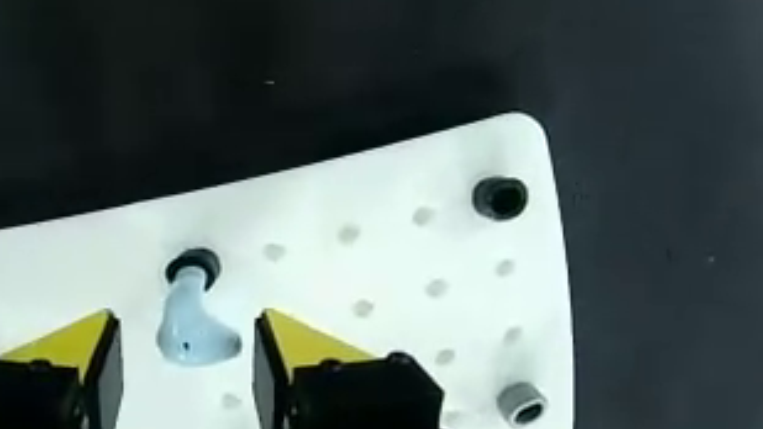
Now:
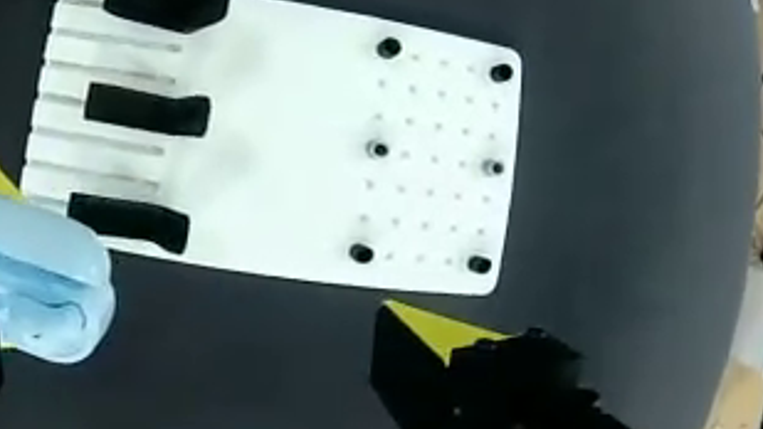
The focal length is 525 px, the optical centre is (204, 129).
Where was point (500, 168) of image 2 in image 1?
[533, 398]
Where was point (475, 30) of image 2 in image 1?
[407, 102]
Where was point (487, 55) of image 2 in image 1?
[451, 156]
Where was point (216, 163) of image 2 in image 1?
out of view
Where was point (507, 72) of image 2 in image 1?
[507, 189]
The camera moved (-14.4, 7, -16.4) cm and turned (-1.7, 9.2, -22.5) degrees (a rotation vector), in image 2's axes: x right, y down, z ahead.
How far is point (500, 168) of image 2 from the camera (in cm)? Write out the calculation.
Same point in image 1: (533, 398)
Lens distortion: too large to triangulate
Depth by eye ≈ 28.3 cm
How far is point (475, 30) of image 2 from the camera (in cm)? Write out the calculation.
Same point in image 1: (407, 102)
Lens distortion: too large to triangulate
Depth by eye ≈ 30.4 cm
